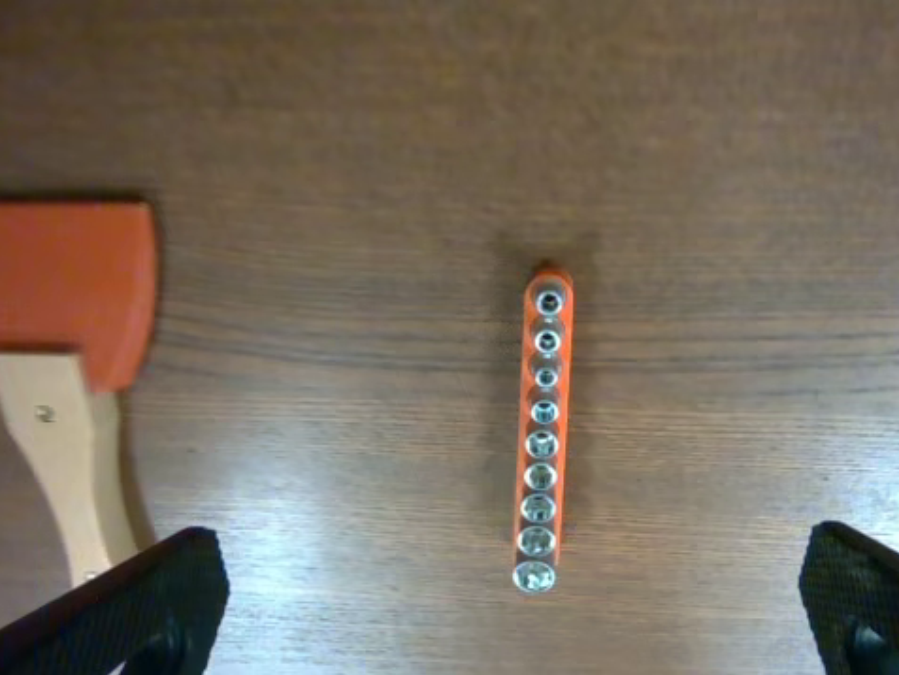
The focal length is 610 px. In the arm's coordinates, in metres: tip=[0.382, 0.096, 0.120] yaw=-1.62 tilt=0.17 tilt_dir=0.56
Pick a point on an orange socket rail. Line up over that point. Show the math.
Orange socket rail: pixel (547, 327)
Going straight down, the gripper lands at: (548, 340)
Error right in the picture ~ 0.000 m
Error up in the picture ~ 0.004 m
Picture right, in the arm's axes = (cos(yaw), sin(yaw)) = (cos(-1.62), sin(-1.62)) = (-0.049, -0.999)
Picture up, in the arm's axes = (-sin(yaw), cos(yaw)) = (0.999, -0.049)
Move = error right * picture right + error up * picture up = 0.000 * (-0.049, -0.999) + 0.004 * (0.999, -0.049) = (0.004, 0.000) m
Goal = tip + move = (0.382, 0.096) + (0.004, 0.000) = (0.386, 0.096) m
Length of the move = sqrt(0.004**2 + 0.000**2) = 0.004 m
Lined up before moving (within 0.02 m)? 0.004 < 0.02, so yes
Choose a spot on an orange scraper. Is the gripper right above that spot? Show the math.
Orange scraper: pixel (32, 270)
Going straight down, the gripper lands at: (548, 340)
Error right in the picture ~ -0.185 m
Error up in the picture ~ 0.016 m
Picture right, in the arm's axes = (cos(yaw), sin(yaw)) = (cos(-1.62), sin(-1.62)) = (-0.049, -0.999)
Picture up, in the arm's axes = (-sin(yaw), cos(yaw)) = (0.999, -0.049)
Move = error right * picture right + error up * picture up = -0.185 * (-0.049, -0.999) + 0.016 * (0.999, -0.049) = (0.025, 0.184) m
Goal = tip + move = (0.382, 0.096) + (0.025, 0.184) = (0.407, 0.280) m
Length of the move = sqrt(0.025**2 + 0.184**2) = 0.186 m
Lined up (within 0.02 m)? 0.186 >= 0.02, so no
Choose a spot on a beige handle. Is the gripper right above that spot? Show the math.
Beige handle: pixel (61, 417)
Going straight down, the gripper lands at: (548, 340)
Error right in the picture ~ -0.180 m
Error up in the picture ~ -0.039 m
Picture right, in the arm's axes = (cos(yaw), sin(yaw)) = (cos(-1.62), sin(-1.62)) = (-0.049, -0.999)
Picture up, in the arm's axes = (-sin(yaw), cos(yaw)) = (0.999, -0.049)
Move = error right * picture right + error up * picture up = -0.180 * (-0.049, -0.999) + (-0.039) * (0.999, -0.049) = (-0.030, 0.182) m
Goal = tip + move = (0.382, 0.096) + (-0.030, 0.182) = (0.352, 0.278) m
Length of the move = sqrt((-0.030)**2 + 0.182**2) = 0.184 m
Lined up (within 0.02 m)? 0.184 >= 0.02, so no
